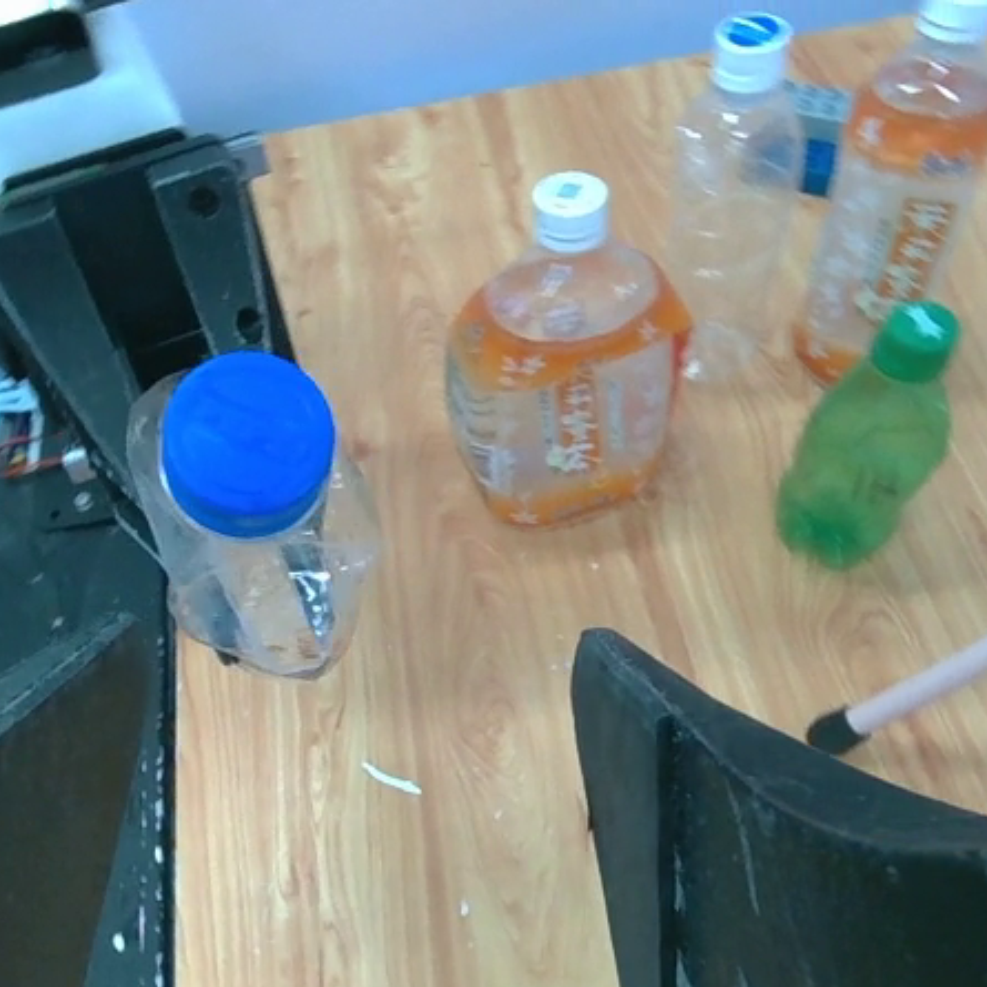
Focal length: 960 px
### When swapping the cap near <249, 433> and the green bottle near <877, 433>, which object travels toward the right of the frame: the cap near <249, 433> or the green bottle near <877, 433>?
the cap

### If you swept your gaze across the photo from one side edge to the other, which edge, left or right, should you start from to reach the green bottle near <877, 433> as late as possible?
left

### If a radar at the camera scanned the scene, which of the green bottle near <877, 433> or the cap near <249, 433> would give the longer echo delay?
the green bottle

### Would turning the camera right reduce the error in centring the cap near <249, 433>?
no

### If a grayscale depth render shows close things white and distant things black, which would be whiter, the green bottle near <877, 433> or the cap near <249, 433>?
the cap

